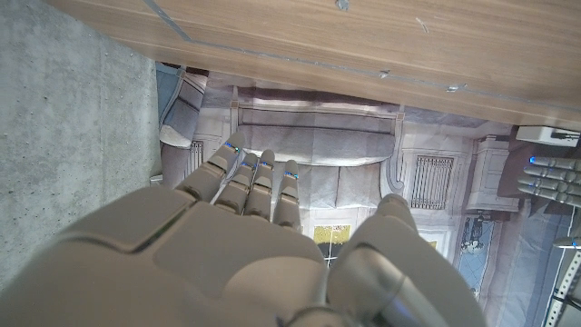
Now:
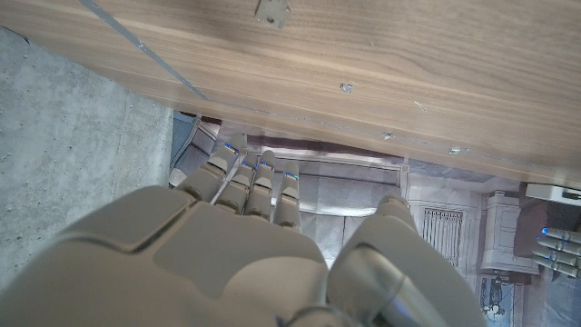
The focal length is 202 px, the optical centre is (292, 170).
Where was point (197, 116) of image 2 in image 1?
[181, 67]
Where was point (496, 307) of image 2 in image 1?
[475, 242]
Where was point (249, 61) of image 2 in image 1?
out of view
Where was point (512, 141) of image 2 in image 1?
[513, 68]
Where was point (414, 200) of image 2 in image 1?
[407, 148]
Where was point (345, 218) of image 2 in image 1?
[339, 168]
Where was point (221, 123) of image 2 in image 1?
[208, 74]
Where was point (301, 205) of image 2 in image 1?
[297, 158]
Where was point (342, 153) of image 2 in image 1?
[337, 102]
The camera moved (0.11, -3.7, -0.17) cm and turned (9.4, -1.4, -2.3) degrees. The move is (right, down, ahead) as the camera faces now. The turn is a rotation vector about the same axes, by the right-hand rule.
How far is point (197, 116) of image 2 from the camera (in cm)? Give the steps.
In image 1: (181, 67)
Lens distortion: small, but non-square pixels can throw off triangulation
Estimated depth ≈ 71.9 cm
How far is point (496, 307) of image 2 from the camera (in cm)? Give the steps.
In image 1: (475, 242)
Lens distortion: small, but non-square pixels can throw off triangulation
Estimated depth ≈ 73.0 cm
